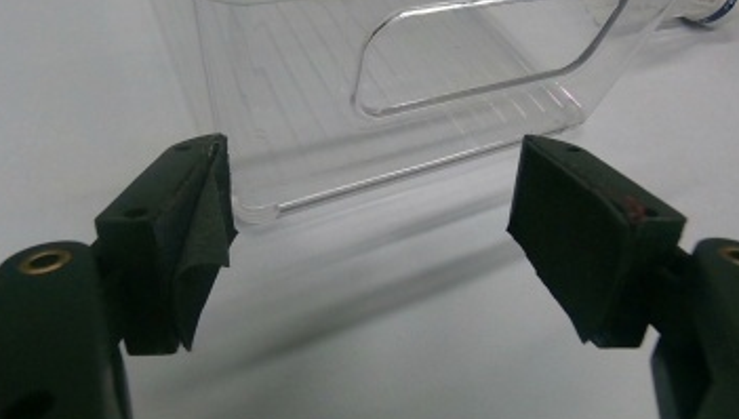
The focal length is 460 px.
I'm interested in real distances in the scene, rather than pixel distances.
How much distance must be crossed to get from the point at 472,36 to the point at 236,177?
139 millimetres

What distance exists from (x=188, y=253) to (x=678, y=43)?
0.281m

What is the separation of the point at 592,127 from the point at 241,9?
0.550 feet

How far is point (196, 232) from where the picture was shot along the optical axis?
85mm

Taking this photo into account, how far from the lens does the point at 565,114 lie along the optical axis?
20.1 centimetres

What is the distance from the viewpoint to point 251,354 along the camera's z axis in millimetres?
123

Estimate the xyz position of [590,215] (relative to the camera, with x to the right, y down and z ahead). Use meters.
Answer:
(0.039, 0.001, 0.083)

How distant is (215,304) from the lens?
12.9cm

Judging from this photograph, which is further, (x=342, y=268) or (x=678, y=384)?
(x=342, y=268)

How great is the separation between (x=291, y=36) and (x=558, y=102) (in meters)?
0.122

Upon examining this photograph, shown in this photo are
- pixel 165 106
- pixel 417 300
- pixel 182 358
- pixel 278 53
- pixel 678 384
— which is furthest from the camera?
pixel 278 53

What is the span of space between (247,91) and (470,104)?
0.301 feet

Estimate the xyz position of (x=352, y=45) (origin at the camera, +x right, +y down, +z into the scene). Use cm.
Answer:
(-0.8, -7.4, 20.3)

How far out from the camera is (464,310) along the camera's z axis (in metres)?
0.141

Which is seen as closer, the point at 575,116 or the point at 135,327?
the point at 135,327

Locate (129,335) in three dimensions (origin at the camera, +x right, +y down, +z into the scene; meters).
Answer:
(-0.041, 0.022, 0.077)

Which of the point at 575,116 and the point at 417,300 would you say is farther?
the point at 575,116

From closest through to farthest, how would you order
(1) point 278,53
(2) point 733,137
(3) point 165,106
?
(3) point 165,106 → (1) point 278,53 → (2) point 733,137

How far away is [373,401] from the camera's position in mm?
122

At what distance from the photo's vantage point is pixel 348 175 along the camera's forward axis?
161 mm

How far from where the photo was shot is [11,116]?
5.99 inches

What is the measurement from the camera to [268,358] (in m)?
0.123

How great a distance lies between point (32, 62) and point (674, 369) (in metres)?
0.215
